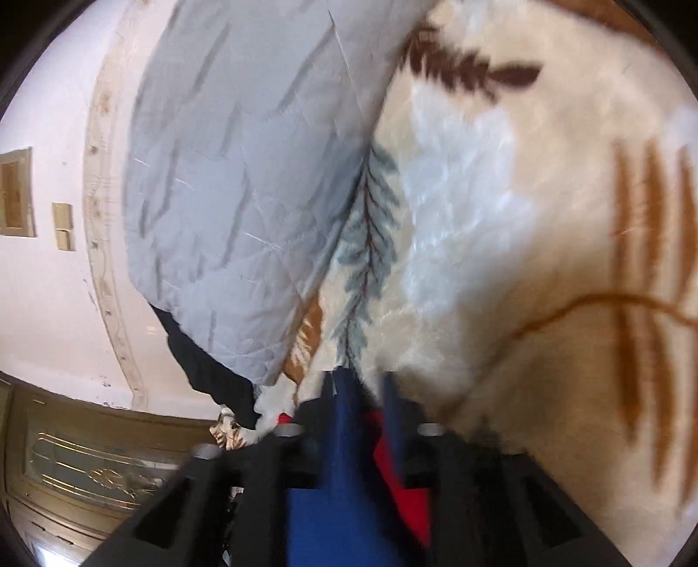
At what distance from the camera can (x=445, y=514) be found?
48 millimetres

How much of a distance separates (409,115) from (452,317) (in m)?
0.12

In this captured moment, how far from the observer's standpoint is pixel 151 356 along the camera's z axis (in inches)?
35.48

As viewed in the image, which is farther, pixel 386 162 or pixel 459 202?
pixel 386 162

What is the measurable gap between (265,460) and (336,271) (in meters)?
0.17

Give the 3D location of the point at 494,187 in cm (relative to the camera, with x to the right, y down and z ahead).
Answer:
(5.9, -5.1, 9.4)

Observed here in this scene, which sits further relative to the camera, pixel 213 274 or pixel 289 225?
pixel 213 274

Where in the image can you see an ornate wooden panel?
[96, 471]

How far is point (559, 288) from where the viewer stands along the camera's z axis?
0.07 m

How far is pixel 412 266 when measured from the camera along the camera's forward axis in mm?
142

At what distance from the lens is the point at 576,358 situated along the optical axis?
0.06 metres

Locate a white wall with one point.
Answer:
(48, 284)

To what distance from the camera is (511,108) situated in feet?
0.26

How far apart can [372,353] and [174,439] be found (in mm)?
1461

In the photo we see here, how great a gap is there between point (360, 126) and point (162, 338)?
1.05 meters

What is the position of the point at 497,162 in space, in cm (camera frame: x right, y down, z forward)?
(6.1, -6.2, 9.1)

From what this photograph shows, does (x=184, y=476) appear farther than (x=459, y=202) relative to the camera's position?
No

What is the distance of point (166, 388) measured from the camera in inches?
42.69

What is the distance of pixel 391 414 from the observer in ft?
0.31
